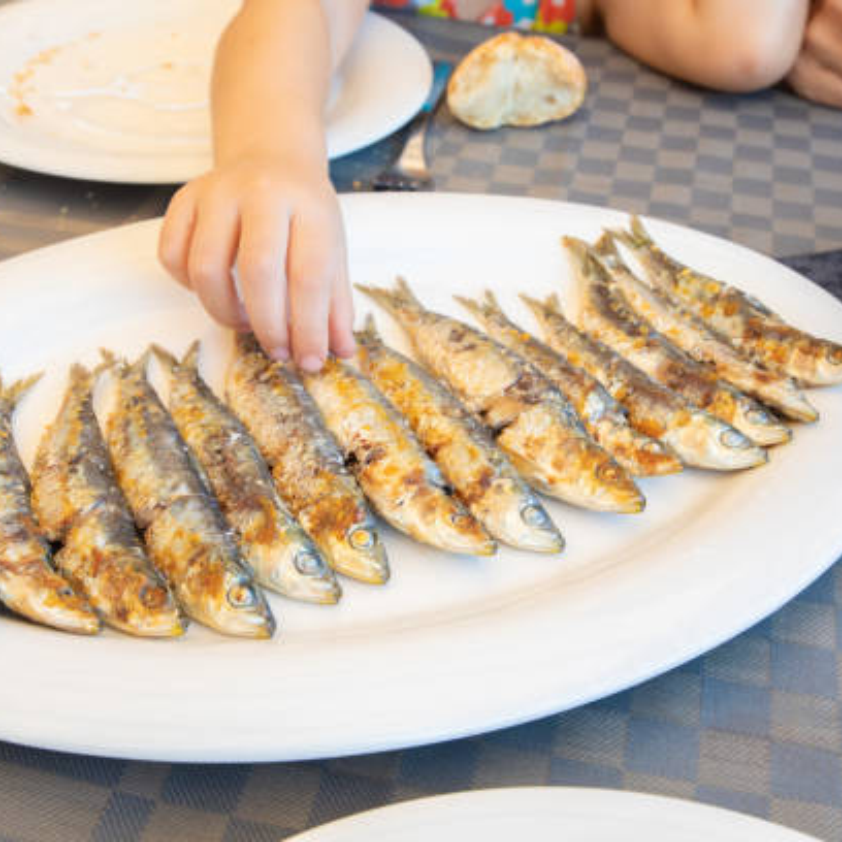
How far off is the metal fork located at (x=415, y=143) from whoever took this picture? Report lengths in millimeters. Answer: That's 753 millimeters.
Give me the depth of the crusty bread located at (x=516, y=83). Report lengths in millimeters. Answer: 774 millimeters from the camera.
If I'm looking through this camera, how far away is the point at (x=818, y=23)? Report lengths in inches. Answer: Close to 31.2 inches.
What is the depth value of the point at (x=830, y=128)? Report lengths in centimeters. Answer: 79.2 centimeters.
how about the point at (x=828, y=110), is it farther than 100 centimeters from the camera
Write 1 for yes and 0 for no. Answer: 0
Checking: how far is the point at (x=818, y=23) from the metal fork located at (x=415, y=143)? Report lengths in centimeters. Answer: They're about 25.8 centimeters apart.
